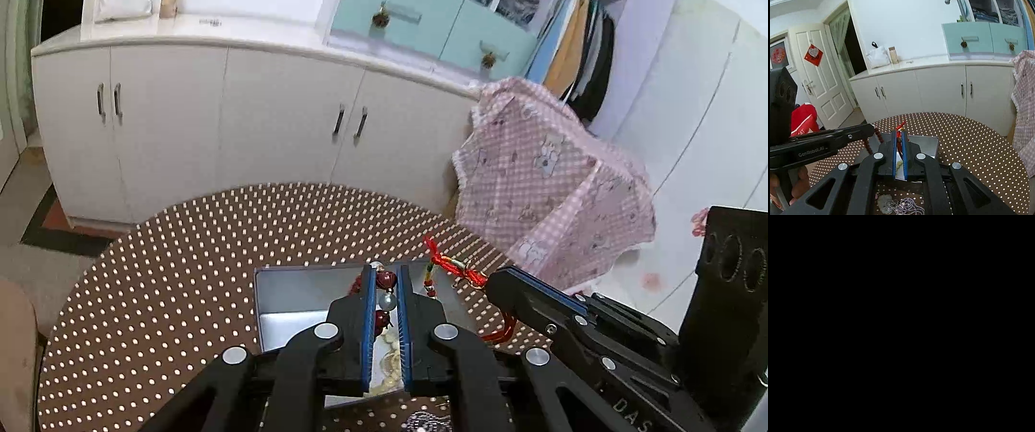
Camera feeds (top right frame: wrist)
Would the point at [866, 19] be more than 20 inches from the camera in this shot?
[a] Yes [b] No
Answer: a
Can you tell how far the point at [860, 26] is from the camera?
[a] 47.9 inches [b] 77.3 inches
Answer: a
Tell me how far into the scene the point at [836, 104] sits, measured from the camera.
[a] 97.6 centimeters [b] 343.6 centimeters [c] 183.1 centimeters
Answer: c
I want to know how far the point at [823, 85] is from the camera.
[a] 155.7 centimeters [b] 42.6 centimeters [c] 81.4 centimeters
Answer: a
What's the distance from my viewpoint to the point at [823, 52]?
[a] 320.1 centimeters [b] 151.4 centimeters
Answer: b
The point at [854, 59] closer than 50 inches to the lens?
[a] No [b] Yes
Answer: a
